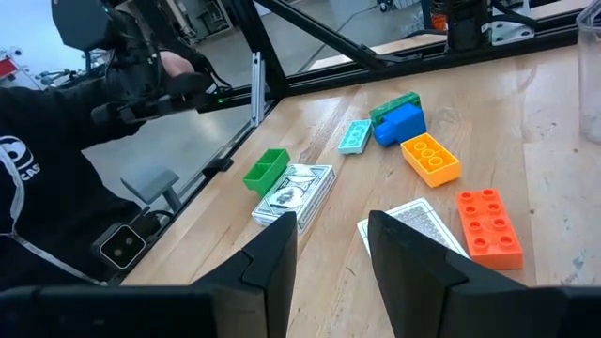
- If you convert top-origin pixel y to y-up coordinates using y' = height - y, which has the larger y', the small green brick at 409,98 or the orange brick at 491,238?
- the small green brick
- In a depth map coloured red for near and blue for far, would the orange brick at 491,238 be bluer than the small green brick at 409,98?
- no
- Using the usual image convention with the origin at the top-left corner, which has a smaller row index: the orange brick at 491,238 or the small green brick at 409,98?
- the small green brick
